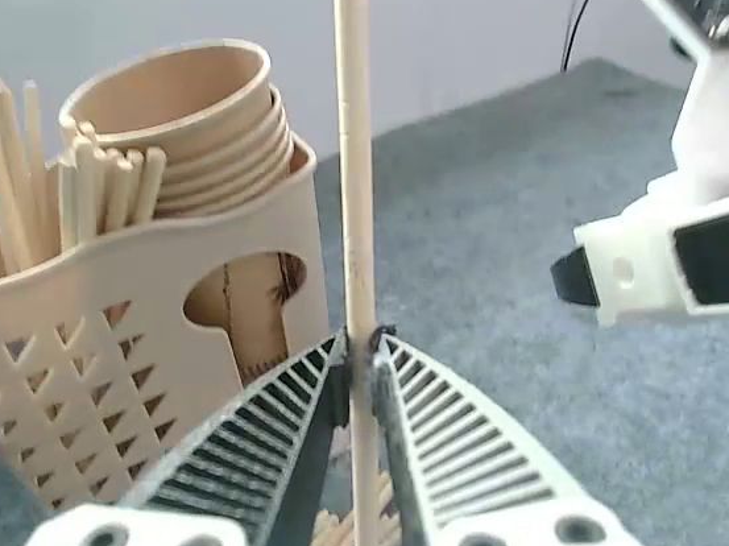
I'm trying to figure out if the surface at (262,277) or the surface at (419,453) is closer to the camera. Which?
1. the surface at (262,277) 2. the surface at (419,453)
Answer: 2.
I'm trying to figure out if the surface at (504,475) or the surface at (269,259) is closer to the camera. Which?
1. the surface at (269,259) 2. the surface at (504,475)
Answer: 2.
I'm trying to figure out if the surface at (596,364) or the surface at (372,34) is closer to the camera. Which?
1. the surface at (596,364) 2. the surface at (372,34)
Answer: 1.
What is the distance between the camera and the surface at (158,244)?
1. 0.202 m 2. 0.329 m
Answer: 1.
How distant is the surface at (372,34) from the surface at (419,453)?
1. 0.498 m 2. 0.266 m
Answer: 1.
